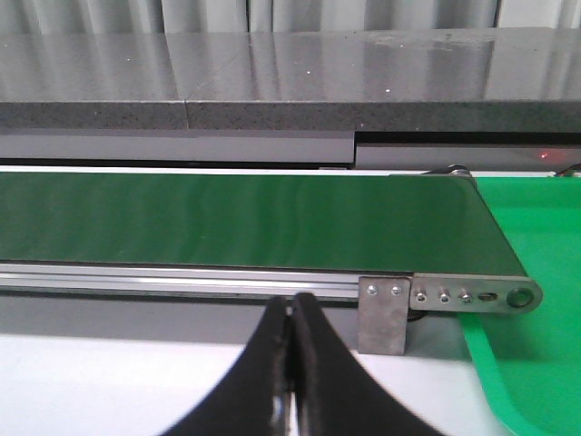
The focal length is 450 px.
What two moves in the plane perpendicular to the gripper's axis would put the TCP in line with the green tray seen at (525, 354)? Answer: Right by 7 in and down by 6 in.
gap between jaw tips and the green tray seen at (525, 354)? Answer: About 11 in.
